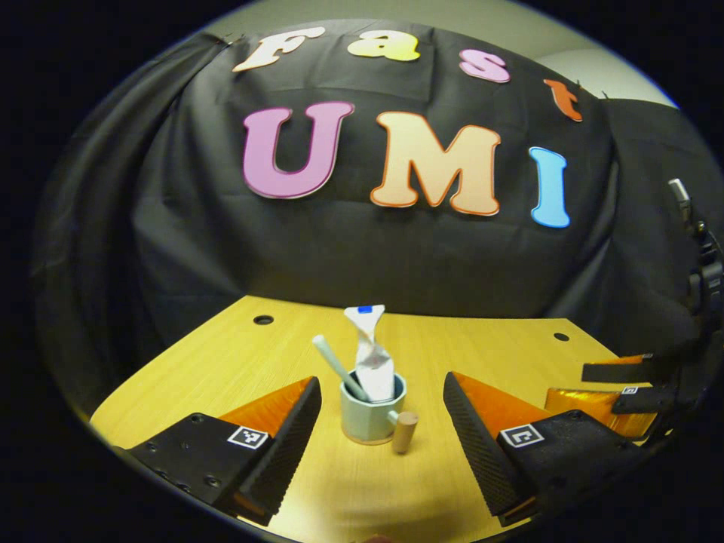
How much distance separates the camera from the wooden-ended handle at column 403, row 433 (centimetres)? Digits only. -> 19.6
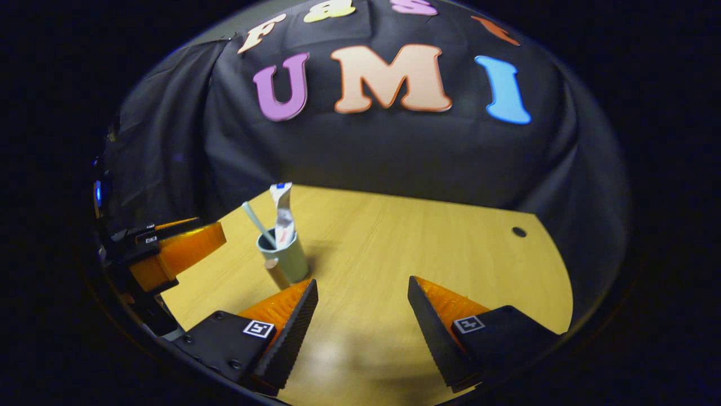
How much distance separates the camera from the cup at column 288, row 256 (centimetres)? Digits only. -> 29.8
